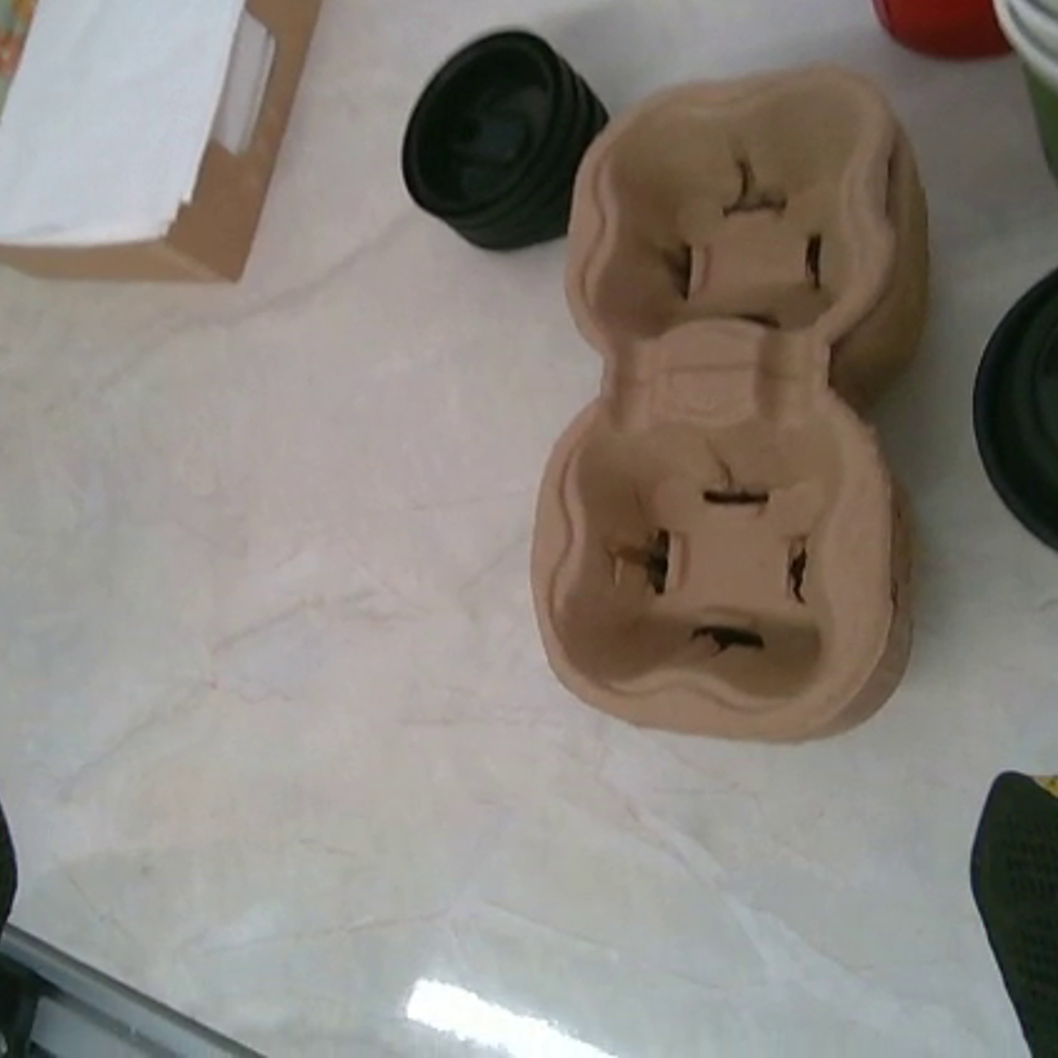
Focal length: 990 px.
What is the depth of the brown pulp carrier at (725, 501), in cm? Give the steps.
Physical size ≈ 21.0 cm
Edges: (713, 737), (748, 77)
Size in the image = √((748 - 713)² + (737 - 77)²) = 661 px
Depth = focal length · physical size / size in the image = 990 · 21.0 / 661 = 31.5 cm
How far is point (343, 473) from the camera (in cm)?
49.9
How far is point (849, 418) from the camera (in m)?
0.28
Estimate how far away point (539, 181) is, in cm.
41.7
